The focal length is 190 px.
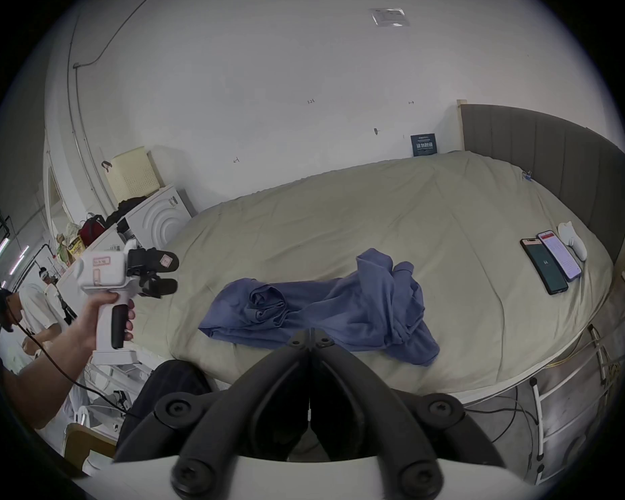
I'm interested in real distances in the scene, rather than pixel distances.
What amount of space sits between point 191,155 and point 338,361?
1.72 metres

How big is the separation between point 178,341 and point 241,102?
1.36m

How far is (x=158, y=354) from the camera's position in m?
0.34

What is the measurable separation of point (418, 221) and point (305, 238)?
1.035 ft

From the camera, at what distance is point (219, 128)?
1.08 m

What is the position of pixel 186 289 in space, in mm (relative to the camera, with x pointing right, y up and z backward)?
(-411, -129, -527)

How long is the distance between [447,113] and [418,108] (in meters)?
0.21

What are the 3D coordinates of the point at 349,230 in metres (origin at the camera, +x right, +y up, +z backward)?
(0.099, 0.051, -0.508)

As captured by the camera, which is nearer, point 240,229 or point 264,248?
point 264,248

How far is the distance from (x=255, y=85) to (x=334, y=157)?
2.364 feet

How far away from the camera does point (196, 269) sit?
1.975 feet

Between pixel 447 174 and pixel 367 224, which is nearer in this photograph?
pixel 367 224

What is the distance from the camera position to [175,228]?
4.099 feet

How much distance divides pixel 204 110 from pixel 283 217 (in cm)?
114.5

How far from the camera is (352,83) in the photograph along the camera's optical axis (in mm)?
836

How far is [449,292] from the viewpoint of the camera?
0.28m

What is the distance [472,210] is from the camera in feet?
1.34

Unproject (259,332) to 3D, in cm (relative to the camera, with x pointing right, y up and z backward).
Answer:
(-9.5, -14.8, -31.5)

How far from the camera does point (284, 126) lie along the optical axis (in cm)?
105.7

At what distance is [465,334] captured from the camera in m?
0.21

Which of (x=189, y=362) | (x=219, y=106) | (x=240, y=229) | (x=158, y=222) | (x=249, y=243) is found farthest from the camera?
(x=158, y=222)

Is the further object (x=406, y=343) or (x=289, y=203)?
(x=289, y=203)

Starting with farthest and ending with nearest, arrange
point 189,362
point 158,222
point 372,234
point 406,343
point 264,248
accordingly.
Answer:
point 158,222 > point 264,248 > point 372,234 > point 189,362 > point 406,343
